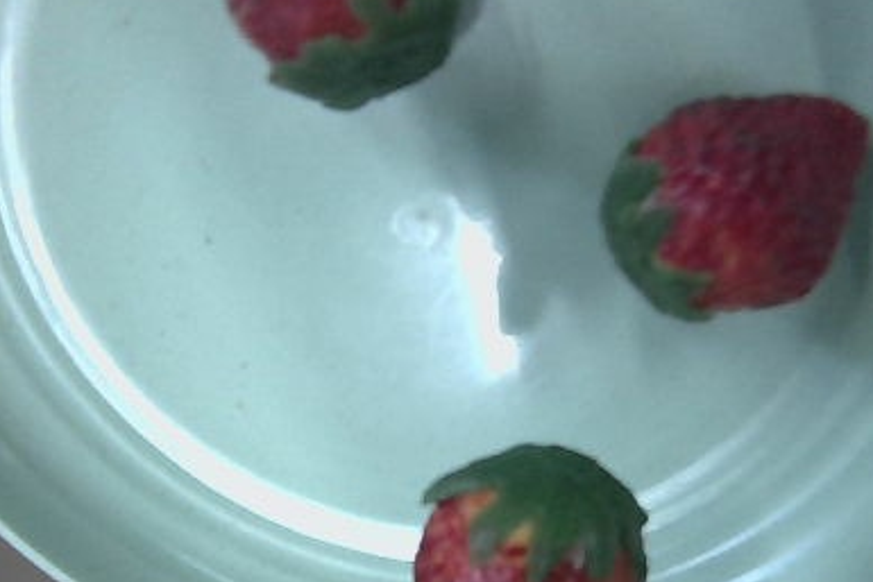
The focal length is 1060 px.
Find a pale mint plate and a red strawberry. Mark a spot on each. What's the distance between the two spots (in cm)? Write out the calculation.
Pale mint plate: pixel (189, 315), depth ≈ 19.0 cm
Red strawberry: pixel (729, 202), depth ≈ 13.9 cm
Difference across the image ≈ 8.4 cm
Depth difference = 19.0 − 13.9 = 5.1 cm
Straight-line distance = √(difference across the image² + depth difference²) = √(8.4² + 5.1²) = 9.8 cm
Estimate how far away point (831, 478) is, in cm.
18.0
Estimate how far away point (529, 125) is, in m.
0.163
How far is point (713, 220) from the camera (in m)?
0.140
